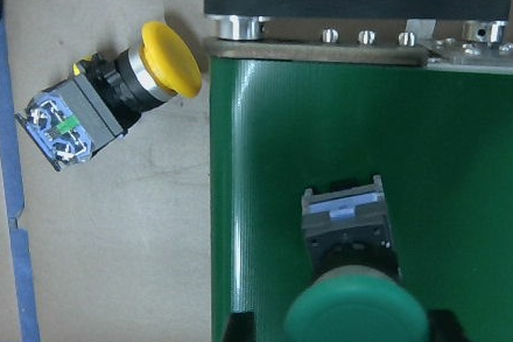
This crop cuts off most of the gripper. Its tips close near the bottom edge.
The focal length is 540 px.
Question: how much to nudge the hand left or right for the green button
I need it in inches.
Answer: Right: 0.1 inches

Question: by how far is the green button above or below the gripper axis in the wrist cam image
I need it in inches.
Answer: Up: 0.5 inches

